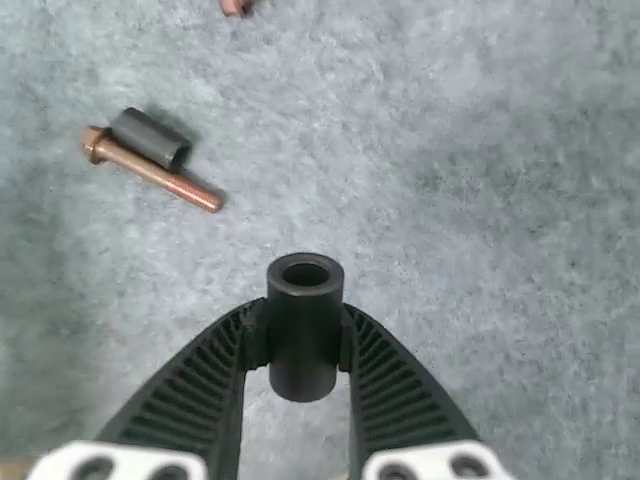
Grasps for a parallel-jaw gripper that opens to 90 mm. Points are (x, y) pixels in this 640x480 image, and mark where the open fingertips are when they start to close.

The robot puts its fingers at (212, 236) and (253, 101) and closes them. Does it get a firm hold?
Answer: No

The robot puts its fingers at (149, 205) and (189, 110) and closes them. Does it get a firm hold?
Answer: Yes

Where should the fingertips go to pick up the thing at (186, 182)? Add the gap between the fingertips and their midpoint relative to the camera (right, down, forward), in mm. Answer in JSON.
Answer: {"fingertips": [[136, 202], [184, 104]], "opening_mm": 55, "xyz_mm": [-77, -40, 226]}

